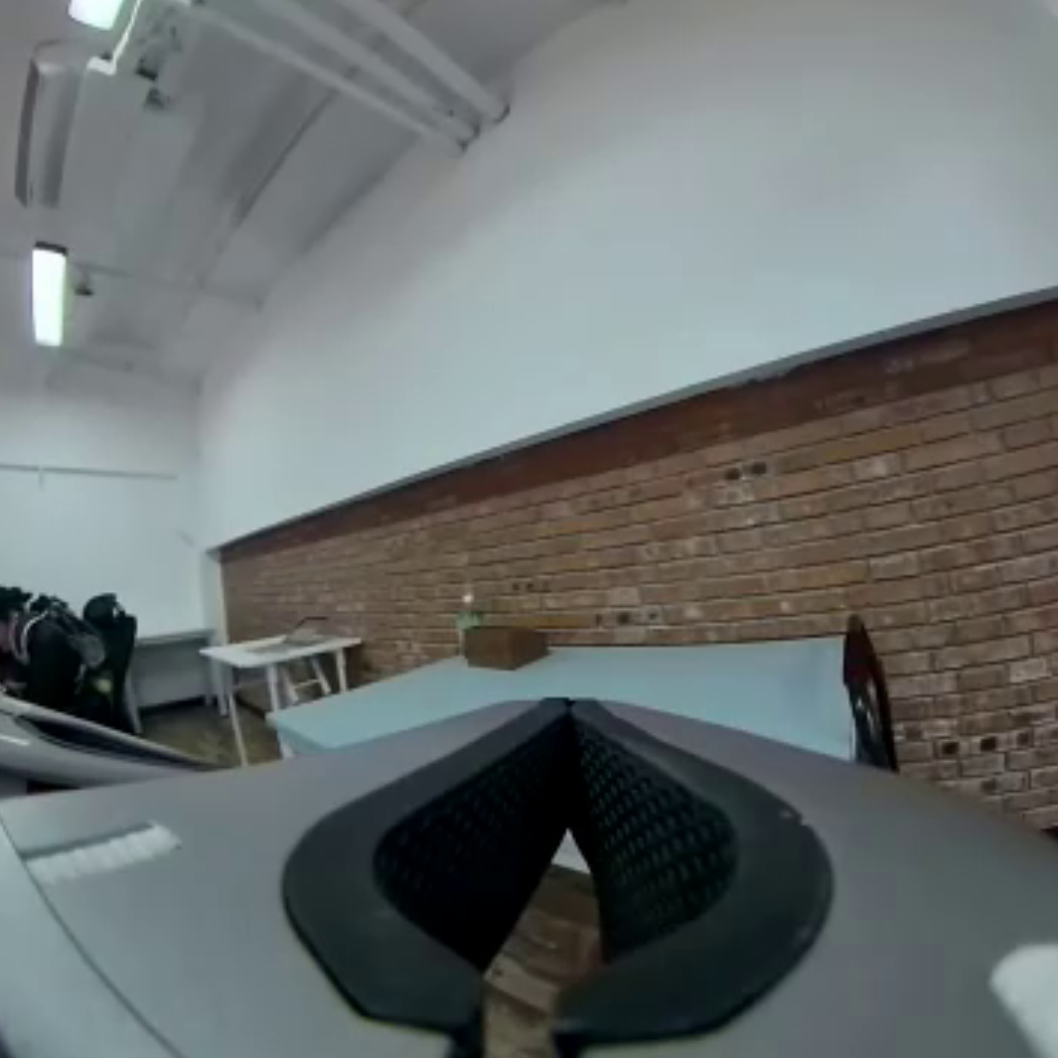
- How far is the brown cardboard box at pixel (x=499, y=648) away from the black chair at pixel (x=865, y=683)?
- 0.932 metres
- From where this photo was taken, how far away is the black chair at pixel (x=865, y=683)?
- 0.525 metres
